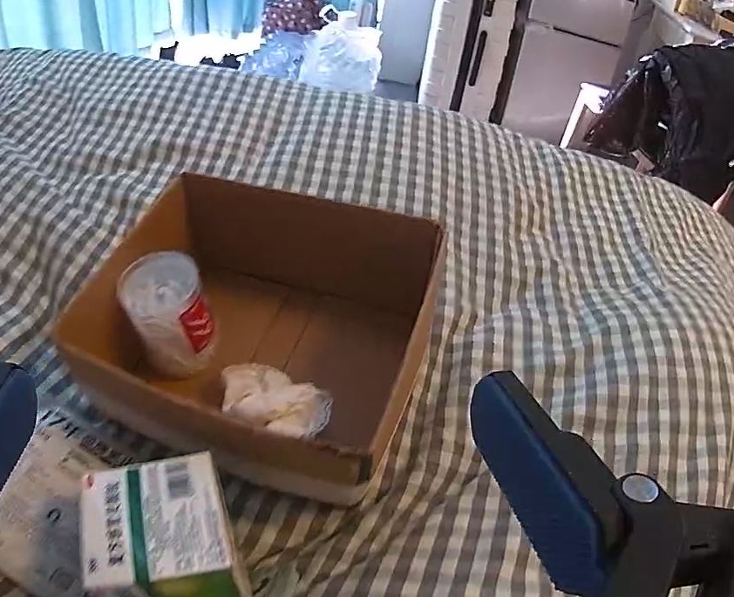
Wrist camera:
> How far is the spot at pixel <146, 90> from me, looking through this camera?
24.3 inches.
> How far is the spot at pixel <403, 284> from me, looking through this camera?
17.3 inches.
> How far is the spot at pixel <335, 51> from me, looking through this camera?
62.9 inches.
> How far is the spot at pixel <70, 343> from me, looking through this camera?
12.7 inches.
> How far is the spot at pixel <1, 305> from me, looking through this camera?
15.5 inches.
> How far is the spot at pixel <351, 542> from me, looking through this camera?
13.1 inches.
